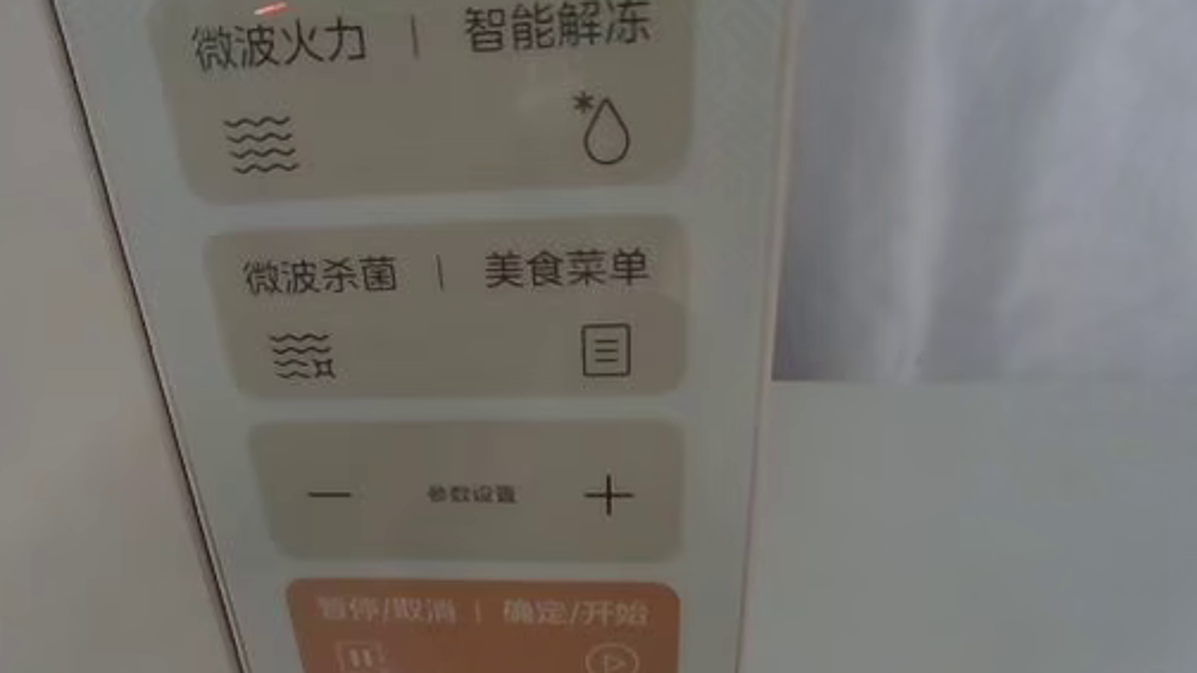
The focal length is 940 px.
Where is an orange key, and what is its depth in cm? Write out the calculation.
Location: (484, 633)
Edge pixels: (295, 635), (678, 641)
Apparent span = √((678 − 295)² + (641 − 635)²) = 383 px
Physical span ≈ 5.9 cm
Distance = focal length × physical span / apparent span = 940 × 5.9 / 383 = 14.5 cm
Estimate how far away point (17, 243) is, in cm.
11.8
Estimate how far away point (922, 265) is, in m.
0.441
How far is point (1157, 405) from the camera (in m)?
0.362
